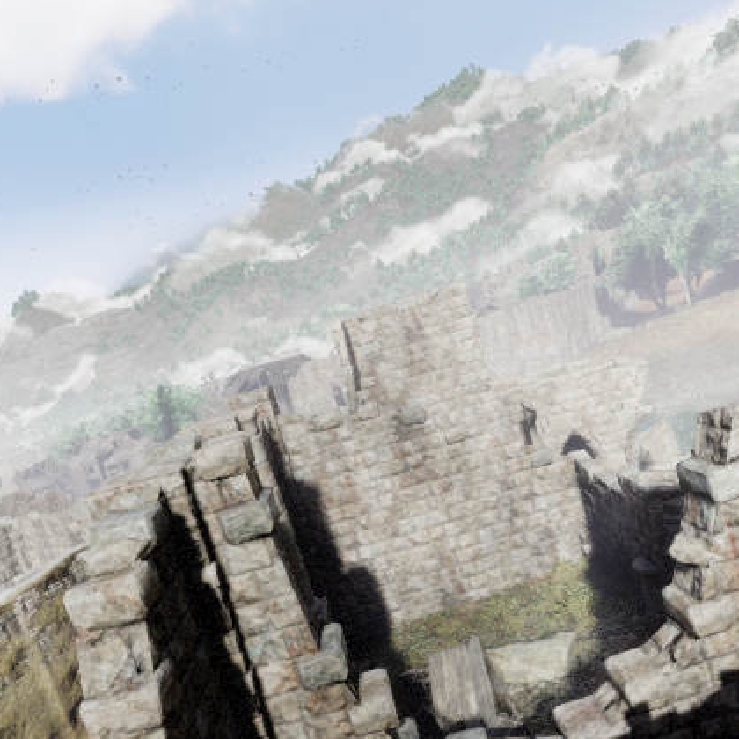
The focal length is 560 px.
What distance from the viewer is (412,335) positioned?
2184 cm

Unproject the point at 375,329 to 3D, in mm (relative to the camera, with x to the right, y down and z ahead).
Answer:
(237, -1425, 21916)

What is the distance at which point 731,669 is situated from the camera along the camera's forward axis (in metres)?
8.16

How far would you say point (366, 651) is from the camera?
648 inches

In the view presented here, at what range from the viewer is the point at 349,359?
26.0 meters

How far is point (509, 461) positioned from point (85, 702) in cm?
1398

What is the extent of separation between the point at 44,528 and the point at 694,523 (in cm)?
2141

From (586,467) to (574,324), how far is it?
3999cm

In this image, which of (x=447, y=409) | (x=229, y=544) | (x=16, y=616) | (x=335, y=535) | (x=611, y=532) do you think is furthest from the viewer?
(x=447, y=409)

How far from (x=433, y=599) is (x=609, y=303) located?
59.7 meters

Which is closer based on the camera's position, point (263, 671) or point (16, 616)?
point (263, 671)

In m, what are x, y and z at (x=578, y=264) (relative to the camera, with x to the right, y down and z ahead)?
(27.01, -13.18, 74.48)

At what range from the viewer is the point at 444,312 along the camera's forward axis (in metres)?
21.7

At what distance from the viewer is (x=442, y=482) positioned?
1716 centimetres

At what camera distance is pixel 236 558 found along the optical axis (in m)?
7.74

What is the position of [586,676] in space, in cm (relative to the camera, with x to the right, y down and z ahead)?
(497, 705, 1232)

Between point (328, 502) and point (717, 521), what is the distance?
439 inches

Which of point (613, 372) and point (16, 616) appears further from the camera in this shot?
point (613, 372)

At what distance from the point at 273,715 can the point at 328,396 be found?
54.7 meters

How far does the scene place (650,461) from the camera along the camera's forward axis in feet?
84.8

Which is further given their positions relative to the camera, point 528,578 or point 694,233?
point 694,233

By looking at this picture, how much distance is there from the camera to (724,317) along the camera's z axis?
48.7 metres

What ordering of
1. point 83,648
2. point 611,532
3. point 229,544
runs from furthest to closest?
point 611,532, point 229,544, point 83,648
